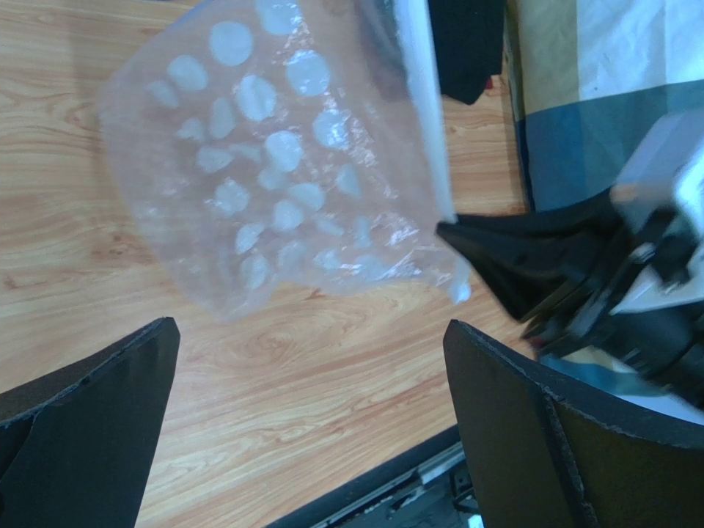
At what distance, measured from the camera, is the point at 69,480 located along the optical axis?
0.257 feet

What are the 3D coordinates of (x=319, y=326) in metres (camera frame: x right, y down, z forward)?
(-0.034, 0.063, 0.478)

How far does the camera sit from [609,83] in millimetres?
601

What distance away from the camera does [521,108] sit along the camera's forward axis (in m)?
0.698

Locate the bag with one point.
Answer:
(267,165)

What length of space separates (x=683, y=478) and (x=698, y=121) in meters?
0.160

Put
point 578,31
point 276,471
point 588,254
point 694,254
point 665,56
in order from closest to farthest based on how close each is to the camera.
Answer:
point 694,254 < point 588,254 < point 276,471 < point 665,56 < point 578,31

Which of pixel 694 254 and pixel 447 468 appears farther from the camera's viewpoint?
pixel 447 468

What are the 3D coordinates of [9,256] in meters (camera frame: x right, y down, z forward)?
(-0.237, -0.005, 0.309)

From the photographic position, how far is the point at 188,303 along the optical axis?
15.40 inches

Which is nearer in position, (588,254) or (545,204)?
(588,254)

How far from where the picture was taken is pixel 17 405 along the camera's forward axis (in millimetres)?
74

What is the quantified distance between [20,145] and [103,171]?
0.185 ft

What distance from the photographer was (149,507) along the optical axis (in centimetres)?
36.7

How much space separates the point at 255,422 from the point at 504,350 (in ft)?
1.185

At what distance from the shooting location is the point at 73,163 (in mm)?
336

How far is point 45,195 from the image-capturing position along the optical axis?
12.73 inches

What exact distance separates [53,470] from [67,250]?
1.011 ft
